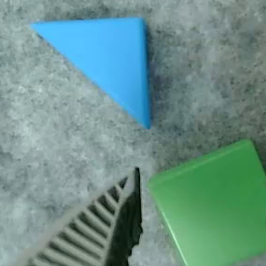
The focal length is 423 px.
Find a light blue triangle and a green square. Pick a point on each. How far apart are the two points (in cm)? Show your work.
Light blue triangle: at (105, 63), depth ≈ 11.7 cm
Green square: at (214, 219), depth ≈ 12.4 cm
Gap across the image ≈ 5.4 cm
Depth gap = 12.4 - 11.7 = 0.7 cm
Distance = sqrt(gap across the image^2 + depth gap^2) = sqrt(5.4^2 + 0.7^2) = 5.4 cm
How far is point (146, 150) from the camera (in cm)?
13.2
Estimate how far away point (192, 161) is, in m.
0.122
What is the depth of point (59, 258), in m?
0.090
